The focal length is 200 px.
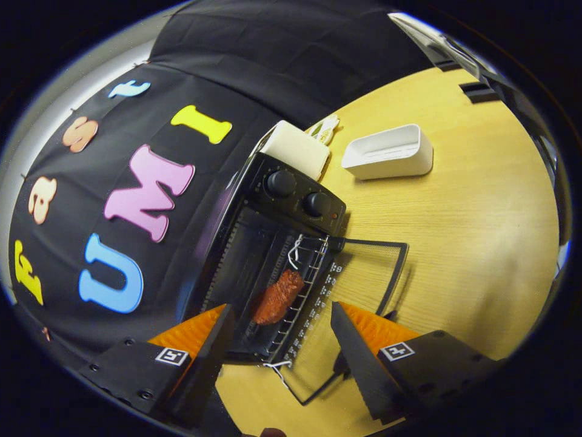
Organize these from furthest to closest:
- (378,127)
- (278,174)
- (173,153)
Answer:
1. (173,153)
2. (378,127)
3. (278,174)

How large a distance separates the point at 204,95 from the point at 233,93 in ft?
0.546

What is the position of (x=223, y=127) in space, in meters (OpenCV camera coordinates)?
(-0.319, -0.513, 0.831)

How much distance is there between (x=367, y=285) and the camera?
0.235 metres

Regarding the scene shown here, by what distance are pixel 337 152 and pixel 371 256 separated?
346 mm

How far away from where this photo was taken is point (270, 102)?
0.940 meters

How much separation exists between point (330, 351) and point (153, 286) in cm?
70.8

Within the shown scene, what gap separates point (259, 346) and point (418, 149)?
1.350 ft

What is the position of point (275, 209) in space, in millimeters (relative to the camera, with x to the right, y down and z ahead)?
(-20, -13, 263)

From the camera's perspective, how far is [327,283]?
0.297 metres

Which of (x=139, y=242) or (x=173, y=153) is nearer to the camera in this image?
(x=139, y=242)

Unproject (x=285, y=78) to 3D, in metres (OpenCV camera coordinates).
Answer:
(-0.014, -0.851, 0.796)

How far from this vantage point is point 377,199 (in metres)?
0.301

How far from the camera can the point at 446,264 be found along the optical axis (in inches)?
6.30

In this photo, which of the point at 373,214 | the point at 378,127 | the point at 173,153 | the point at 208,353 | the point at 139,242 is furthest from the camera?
the point at 173,153

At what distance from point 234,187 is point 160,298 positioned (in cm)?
69.0

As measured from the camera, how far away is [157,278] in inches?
23.95

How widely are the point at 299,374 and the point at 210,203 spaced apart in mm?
730

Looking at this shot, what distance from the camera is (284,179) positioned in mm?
252

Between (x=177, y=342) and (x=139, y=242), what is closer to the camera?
(x=177, y=342)

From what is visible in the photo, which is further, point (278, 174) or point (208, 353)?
point (278, 174)

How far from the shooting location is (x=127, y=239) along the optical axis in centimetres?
57.3

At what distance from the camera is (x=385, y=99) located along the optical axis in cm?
40.4
